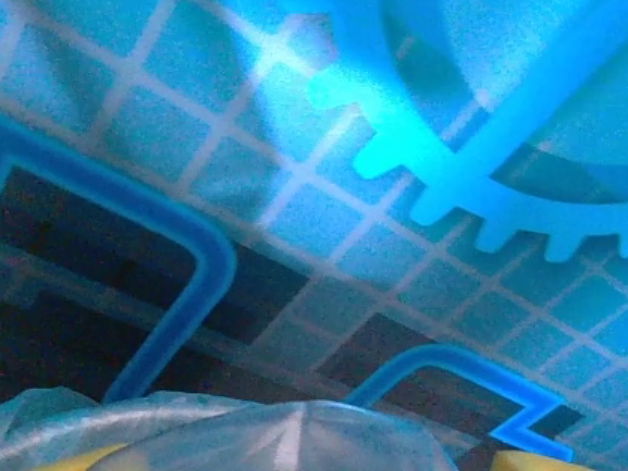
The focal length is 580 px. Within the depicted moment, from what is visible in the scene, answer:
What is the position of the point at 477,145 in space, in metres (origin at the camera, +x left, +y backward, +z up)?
(-0.066, -0.236, 0.036)

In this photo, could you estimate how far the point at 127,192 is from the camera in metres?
0.234

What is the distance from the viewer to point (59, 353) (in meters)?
0.284

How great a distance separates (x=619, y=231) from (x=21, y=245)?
0.874 ft

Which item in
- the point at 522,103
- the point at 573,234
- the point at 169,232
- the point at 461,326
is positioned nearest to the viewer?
the point at 522,103

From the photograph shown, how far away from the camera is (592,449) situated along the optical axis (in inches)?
15.04

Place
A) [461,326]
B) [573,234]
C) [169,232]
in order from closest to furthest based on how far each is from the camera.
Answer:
1. [169,232]
2. [573,234]
3. [461,326]

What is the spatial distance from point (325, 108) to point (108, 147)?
8.3cm

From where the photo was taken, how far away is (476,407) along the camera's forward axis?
342 millimetres

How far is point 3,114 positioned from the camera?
8.25 inches

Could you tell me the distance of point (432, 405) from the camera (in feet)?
1.107

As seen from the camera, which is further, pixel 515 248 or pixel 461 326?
pixel 461 326

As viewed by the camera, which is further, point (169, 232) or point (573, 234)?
point (573, 234)

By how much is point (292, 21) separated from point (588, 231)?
165 mm

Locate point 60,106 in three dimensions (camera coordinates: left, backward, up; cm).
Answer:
(9.1, -21.0, 4.6)

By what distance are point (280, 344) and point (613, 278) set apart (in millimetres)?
169

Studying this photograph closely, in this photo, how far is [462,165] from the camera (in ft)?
0.791

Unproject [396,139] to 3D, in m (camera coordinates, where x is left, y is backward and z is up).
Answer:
(-0.032, -0.231, 0.037)

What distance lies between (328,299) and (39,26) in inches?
6.45

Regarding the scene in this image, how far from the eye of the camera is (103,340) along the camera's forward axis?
28.1 centimetres

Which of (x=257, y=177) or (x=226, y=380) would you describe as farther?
(x=226, y=380)

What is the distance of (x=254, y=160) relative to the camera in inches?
9.09

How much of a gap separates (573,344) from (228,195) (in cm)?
20.7
